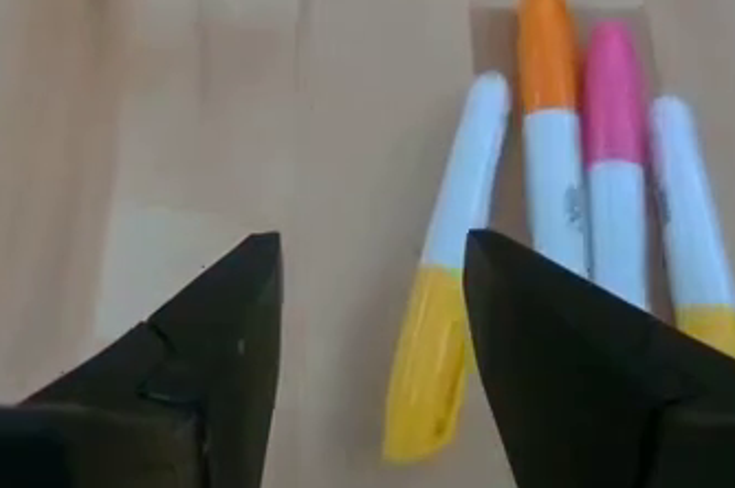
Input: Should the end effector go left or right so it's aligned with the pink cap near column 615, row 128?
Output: right
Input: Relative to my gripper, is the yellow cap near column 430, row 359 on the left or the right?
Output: right
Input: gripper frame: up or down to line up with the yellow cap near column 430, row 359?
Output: down
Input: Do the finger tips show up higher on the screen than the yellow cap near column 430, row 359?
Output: yes
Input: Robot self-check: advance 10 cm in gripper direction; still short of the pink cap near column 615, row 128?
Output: no
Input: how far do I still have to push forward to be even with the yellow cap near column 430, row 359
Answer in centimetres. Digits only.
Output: 2.0
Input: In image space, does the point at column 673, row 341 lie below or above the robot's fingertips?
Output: below
